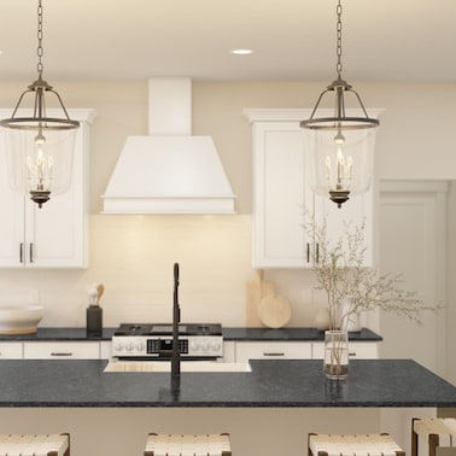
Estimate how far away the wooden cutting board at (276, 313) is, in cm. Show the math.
Edges: (273, 293), (273, 328)
Real size ≈ 26.1 cm
Apparent size = 328 - 293 = 35 px
Focal length ≈ 850 px
Depth = focal length * real size / apparent size = 850 * 26.1 / 35 = 633.9 cm
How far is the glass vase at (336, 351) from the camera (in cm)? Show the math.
Edges: (336, 329), (336, 379)
Real size ≈ 24.0 cm
Apparent size = 379 - 329 = 50 px
Depth = focal length * real size / apparent size = 850 * 24.0 / 50 = 408.0 cm
